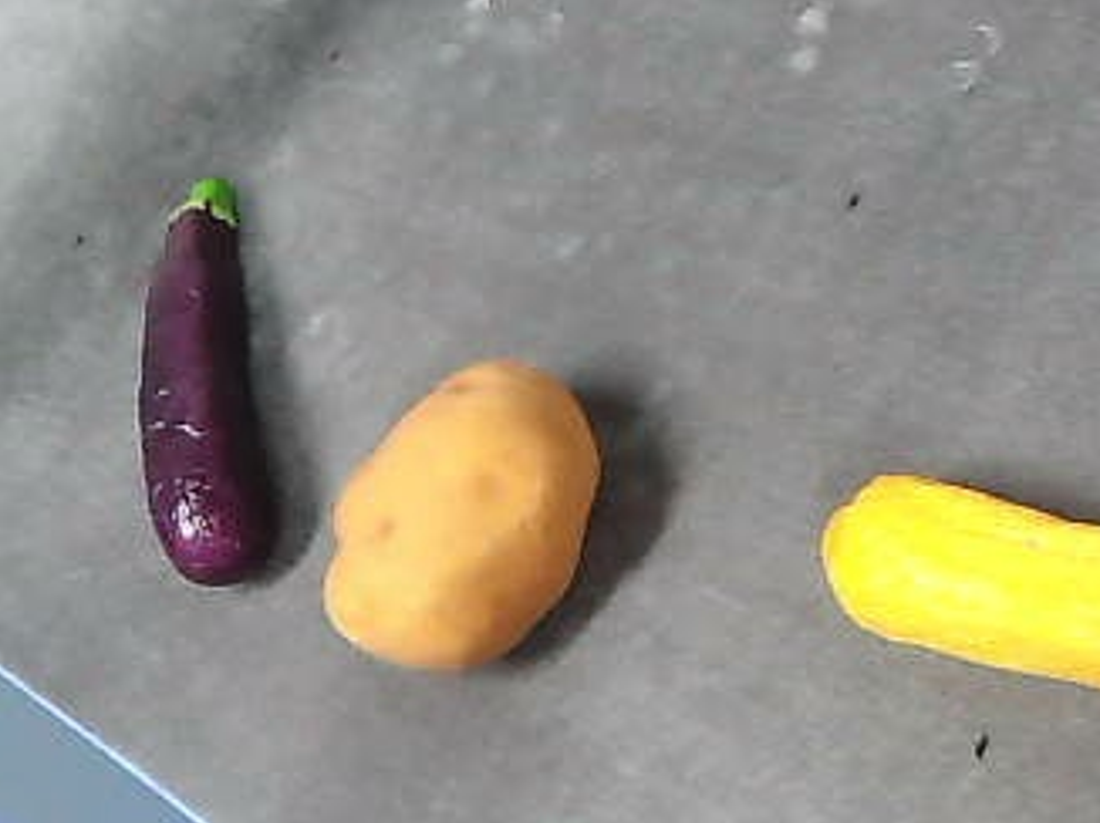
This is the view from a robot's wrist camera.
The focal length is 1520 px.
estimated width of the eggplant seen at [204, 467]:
0.035m
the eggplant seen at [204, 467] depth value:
0.472m
